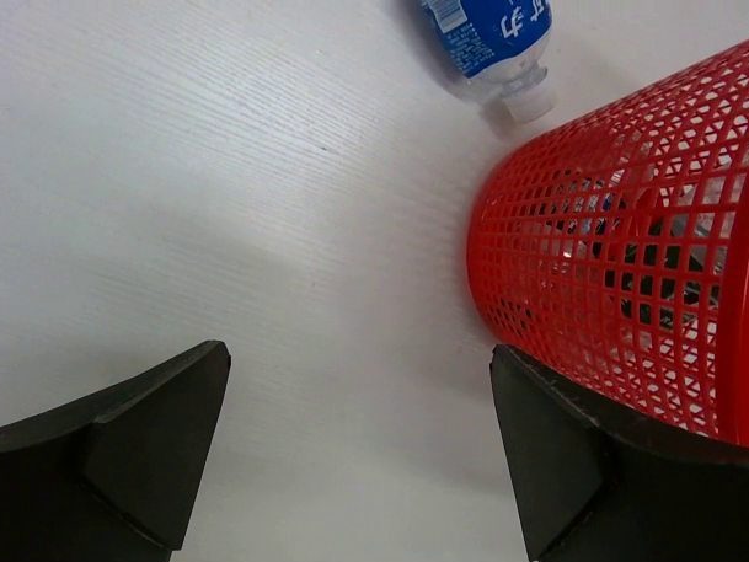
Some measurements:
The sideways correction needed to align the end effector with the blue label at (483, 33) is 0.066 meters right.
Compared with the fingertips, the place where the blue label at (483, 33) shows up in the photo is higher.
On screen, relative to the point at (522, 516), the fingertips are higher.
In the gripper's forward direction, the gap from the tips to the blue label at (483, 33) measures 0.209 meters.
